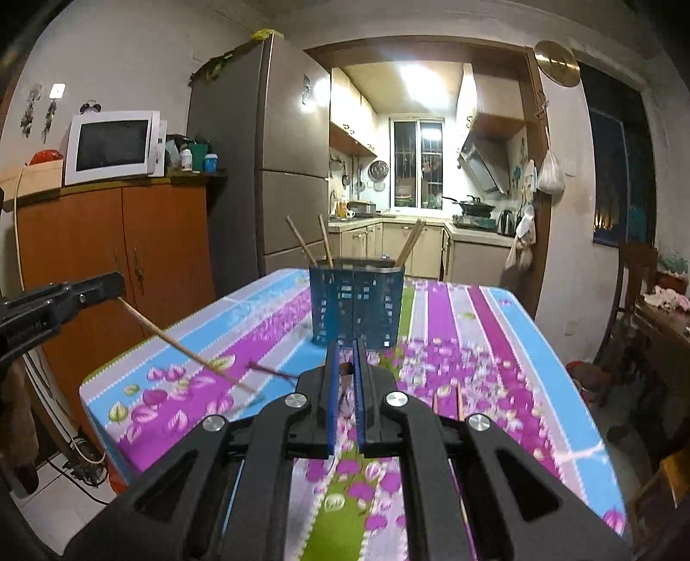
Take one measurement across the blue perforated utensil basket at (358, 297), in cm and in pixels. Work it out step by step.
Actual span ≈ 14.2 cm
Edges: (311, 302), (400, 305)
Span in the image = √((400 − 311)² + (305 − 302)²) = 89 px
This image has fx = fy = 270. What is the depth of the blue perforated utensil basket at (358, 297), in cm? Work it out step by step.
Distance = focal length × actual span ÷ span in the image = 270 × 14.2 ÷ 89 = 43.1 cm
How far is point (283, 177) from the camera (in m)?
1.067
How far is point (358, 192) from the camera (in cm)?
360.5
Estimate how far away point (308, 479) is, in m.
0.201
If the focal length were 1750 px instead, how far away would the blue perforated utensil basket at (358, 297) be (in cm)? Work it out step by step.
Distance = focal length × actual span ÷ span in the image = 1750 × 14.2 ÷ 89 = 279.2 cm
